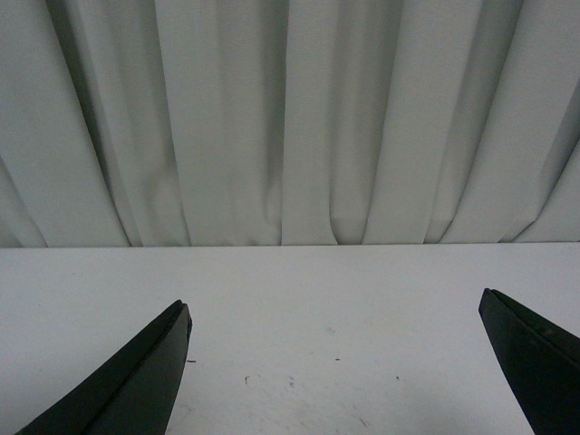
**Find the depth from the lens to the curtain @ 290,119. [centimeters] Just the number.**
43

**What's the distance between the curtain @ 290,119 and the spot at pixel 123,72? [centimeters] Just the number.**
20

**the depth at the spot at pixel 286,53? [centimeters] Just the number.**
39

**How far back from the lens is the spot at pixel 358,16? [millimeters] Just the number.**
387

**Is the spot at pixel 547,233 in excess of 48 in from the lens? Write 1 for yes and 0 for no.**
0

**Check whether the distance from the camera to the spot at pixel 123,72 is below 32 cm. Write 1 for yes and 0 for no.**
0

